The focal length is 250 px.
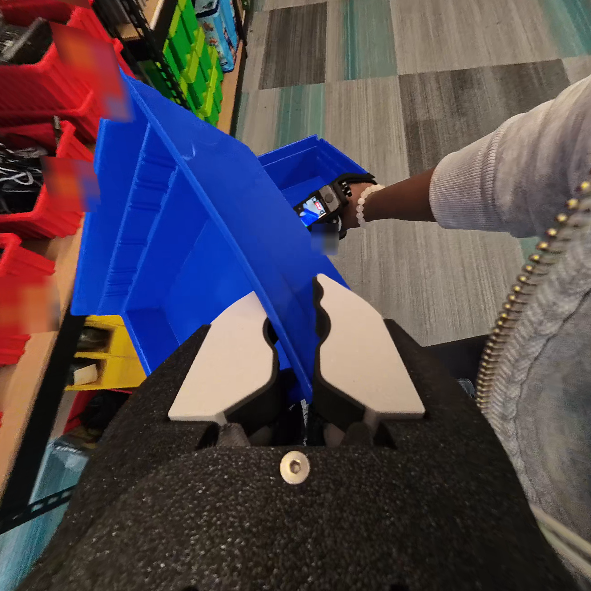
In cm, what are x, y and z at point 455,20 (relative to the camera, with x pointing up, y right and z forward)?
(185.7, 107.9, 167.6)

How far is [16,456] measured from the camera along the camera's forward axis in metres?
0.49

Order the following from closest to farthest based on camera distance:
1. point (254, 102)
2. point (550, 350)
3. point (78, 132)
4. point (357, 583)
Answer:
point (357, 583) < point (550, 350) < point (78, 132) < point (254, 102)

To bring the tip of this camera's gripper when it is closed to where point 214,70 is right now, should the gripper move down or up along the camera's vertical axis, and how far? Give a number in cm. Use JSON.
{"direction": "up", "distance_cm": 130.7}

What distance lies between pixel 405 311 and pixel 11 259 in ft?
4.11

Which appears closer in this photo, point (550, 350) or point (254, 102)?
point (550, 350)

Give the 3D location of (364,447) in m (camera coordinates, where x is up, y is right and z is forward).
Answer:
(-0.033, 0.015, 0.053)

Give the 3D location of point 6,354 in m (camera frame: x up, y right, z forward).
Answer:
(-0.121, -0.598, 0.513)

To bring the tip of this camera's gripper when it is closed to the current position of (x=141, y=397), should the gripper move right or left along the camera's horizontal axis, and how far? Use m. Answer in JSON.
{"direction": "left", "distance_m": 0.042}

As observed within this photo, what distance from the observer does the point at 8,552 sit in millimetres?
1020

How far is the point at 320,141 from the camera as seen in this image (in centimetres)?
62.6

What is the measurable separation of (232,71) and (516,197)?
209.2 centimetres

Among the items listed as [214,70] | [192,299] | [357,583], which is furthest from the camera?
[214,70]

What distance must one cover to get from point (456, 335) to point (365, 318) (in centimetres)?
118.7

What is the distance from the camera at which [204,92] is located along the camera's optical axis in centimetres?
135.9

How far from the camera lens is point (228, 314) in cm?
9.8

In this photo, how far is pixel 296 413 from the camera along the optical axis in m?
0.11

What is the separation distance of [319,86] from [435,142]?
859 millimetres

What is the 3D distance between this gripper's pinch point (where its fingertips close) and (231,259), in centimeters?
12.9

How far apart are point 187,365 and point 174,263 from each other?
0.26 meters

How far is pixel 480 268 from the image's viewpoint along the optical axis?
114.0cm

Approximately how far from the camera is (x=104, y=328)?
2.824ft

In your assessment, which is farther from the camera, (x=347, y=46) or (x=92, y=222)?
(x=347, y=46)

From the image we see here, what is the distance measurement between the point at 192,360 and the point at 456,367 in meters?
0.44

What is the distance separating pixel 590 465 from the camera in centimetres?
15.2

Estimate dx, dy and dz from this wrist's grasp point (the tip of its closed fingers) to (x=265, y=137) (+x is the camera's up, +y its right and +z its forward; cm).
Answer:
(98.4, -18.9, 141.7)
